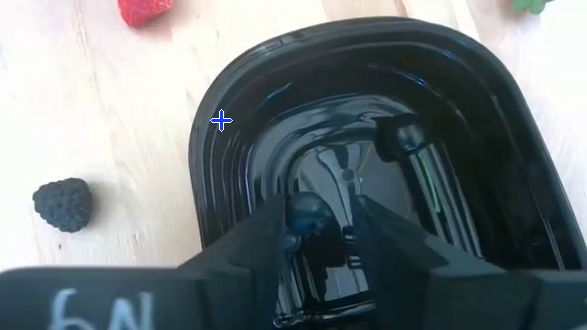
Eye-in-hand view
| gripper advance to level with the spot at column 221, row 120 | 3 centimeters. |
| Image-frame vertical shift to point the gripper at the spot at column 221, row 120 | Up. |
